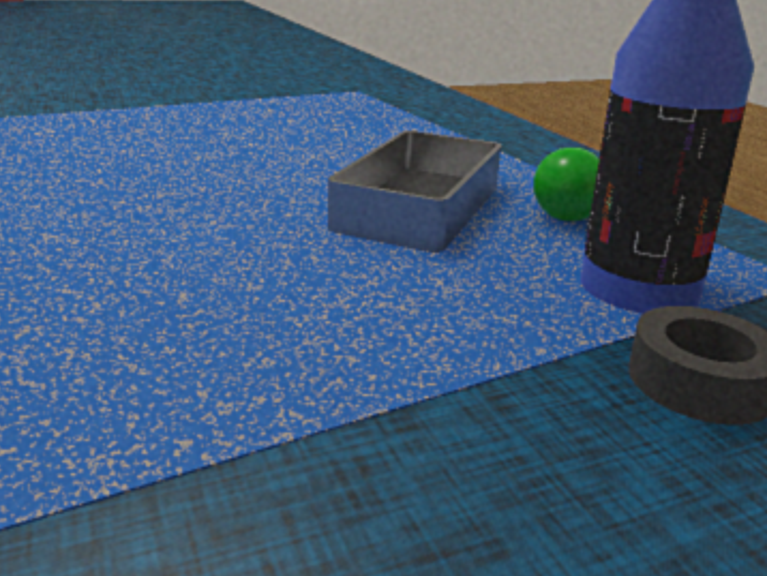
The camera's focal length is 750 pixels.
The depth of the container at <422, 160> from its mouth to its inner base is 2.6 centimeters.
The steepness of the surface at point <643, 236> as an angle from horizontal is 90°.
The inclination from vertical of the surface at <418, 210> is 0°.
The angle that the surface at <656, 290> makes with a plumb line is 1°.
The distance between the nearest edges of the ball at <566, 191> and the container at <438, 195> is 2.9 centimeters.
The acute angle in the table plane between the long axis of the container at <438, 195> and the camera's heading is 21°.
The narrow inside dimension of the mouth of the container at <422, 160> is 6.2 centimeters.
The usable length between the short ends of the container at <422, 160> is 11.9 centimeters.
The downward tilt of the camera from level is 27°.
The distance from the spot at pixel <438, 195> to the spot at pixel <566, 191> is 8.2 centimeters.
